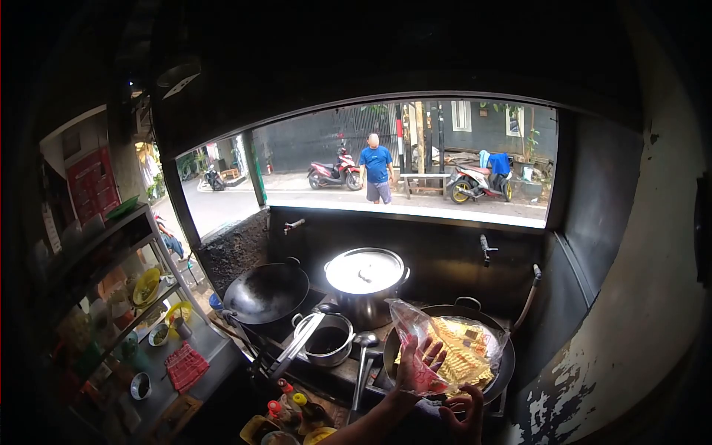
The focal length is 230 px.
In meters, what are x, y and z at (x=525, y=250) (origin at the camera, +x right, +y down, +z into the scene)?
(0.675, 0.083, 0.781)

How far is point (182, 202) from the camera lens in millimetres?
888

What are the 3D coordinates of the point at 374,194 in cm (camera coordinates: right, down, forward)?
(16.5, -61.2, 376.7)

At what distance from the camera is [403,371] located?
1.172 ft

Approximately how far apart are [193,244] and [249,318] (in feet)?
1.585

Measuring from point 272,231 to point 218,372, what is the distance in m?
0.882

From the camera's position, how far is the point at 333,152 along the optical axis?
7.171 metres

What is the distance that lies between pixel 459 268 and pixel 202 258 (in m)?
1.248

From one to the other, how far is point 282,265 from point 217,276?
0.390 m

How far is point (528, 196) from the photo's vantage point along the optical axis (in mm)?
3657

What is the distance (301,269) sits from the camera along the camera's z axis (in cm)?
117.1

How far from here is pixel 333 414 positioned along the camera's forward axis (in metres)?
0.603

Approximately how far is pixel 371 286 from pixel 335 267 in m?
0.190

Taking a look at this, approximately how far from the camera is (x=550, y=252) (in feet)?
2.298

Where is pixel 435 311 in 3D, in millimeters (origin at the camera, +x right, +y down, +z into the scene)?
(289, 329, 864)

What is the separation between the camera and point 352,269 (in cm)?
94.5

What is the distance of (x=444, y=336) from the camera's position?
73.1 cm
